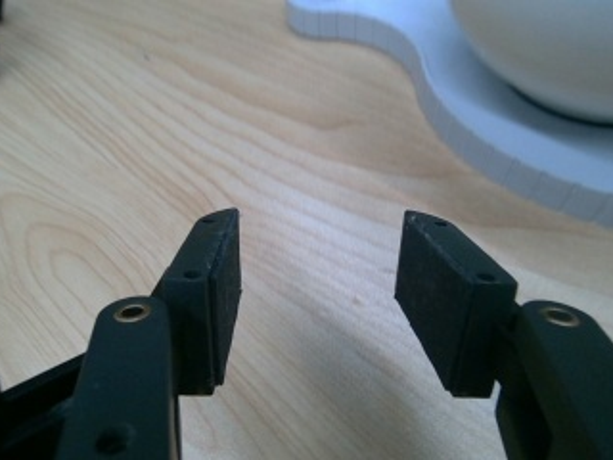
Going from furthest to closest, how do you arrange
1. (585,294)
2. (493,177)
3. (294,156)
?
(294,156) → (493,177) → (585,294)

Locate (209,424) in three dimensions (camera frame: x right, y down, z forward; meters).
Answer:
(-0.029, 0.057, 0.121)

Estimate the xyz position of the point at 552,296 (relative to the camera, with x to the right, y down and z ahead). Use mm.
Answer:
(77, 21, 134)

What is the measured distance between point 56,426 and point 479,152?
0.506 feet

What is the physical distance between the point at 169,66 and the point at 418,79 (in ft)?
0.447

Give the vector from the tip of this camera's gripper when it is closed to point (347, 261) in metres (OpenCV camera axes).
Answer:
(0.011, 0.005, 0.036)

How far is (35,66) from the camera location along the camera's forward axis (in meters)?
0.249

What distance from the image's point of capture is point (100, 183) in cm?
18.4

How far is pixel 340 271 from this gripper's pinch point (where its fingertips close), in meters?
0.035

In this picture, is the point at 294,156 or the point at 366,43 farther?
the point at 366,43

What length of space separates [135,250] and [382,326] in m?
0.098

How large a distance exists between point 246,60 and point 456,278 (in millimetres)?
189

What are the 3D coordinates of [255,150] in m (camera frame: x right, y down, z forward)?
(-0.023, -0.035, 0.185)

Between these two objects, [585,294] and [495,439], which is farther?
[585,294]

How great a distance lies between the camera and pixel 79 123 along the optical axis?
0.690 ft

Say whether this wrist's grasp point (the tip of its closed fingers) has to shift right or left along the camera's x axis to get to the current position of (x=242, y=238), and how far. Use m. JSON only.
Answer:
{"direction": "left", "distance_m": 0.028}

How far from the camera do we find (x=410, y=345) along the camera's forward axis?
5.09 inches

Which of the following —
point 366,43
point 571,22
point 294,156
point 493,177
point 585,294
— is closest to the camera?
point 571,22

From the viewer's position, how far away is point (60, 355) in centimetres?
13.8

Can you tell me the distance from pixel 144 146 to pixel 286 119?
6.9 centimetres

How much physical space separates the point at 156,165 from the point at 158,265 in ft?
0.176

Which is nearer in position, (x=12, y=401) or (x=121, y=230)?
(x=12, y=401)

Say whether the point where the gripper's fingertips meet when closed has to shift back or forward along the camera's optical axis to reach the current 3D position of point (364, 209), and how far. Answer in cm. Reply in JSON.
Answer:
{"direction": "forward", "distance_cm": 4.7}

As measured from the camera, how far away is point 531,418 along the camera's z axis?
67 millimetres

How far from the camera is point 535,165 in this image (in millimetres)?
146

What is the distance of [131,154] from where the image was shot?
192mm

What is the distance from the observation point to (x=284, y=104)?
0.200 metres
